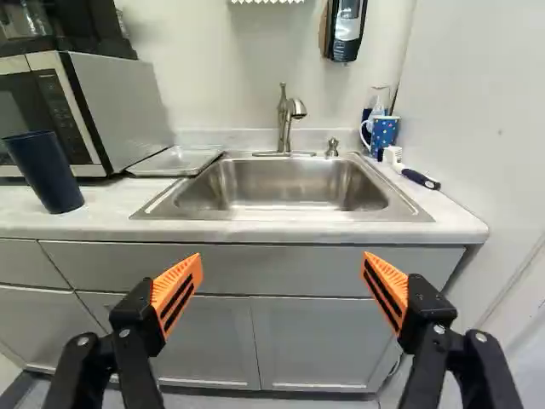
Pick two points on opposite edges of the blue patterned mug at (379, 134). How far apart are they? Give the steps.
True span ≈ 11.5 cm
Endpoints: (378, 150), (381, 116)
Span in the image = √((381 − 378)² + (150 − 116)²) = 34 px
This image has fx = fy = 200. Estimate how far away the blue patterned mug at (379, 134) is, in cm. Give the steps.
Distance from the camera = focal length × true span / span in the image = 200 × 11.5 / 34 = 67.6 cm
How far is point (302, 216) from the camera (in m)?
0.43
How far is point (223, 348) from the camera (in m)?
0.61
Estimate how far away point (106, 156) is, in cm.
55.3
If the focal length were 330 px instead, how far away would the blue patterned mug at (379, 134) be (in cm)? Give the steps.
Distance from the camera = focal length × true span / span in the image = 330 × 11.5 / 34 = 111.6 cm
